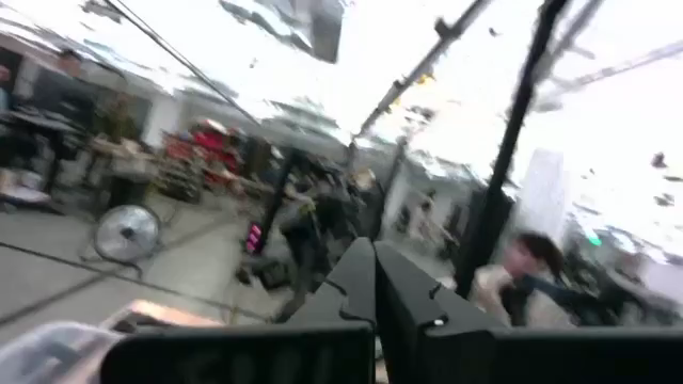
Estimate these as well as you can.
the surface at [295, 115] camera distance: 13.4 feet
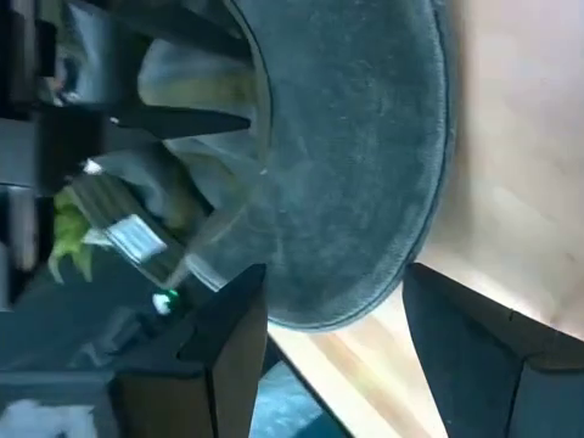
the surface at [309, 157] camera distance: 0.5 feet
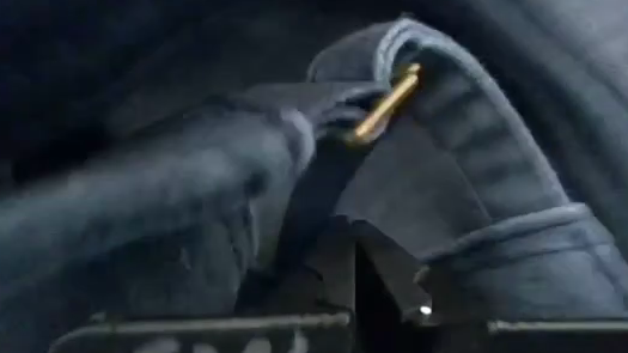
the surface at [439, 293] camera distance: 0.2 feet
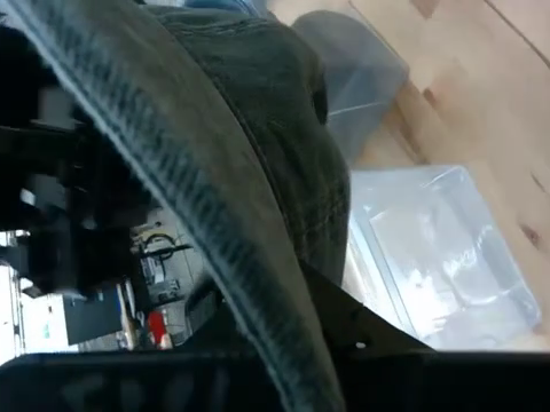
the surface at [325, 316] camera distance: 0.2 feet
